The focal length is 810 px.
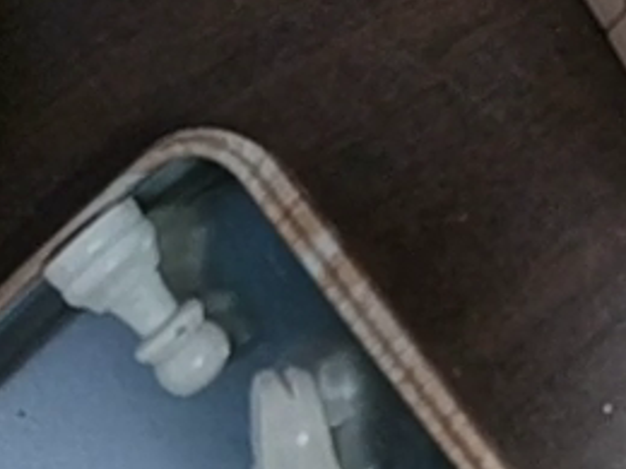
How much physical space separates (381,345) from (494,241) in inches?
0.94

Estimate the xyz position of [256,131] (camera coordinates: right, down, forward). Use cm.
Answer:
(-0.8, -1.5, 11.9)

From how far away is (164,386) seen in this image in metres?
0.113

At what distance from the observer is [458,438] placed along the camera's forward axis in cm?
10.3

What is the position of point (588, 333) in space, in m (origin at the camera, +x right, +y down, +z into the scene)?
(0.039, 0.014, 0.111)

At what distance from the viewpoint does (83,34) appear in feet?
0.407

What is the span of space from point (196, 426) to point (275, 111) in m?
0.048

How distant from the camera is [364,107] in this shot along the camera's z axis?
0.381 feet

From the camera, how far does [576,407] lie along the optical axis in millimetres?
111

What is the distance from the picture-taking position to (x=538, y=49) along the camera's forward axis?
111mm

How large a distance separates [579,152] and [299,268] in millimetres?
43

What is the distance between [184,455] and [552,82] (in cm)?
7.8

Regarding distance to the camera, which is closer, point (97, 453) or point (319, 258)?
point (319, 258)

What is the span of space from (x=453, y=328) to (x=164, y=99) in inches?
2.17

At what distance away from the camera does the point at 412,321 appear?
0.115 m

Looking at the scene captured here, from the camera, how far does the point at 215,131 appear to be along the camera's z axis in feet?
0.361

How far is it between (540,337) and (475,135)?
30mm

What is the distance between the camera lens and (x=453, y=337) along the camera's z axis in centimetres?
11.4

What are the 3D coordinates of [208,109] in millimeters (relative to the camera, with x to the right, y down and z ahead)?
(-16, -19, 120)
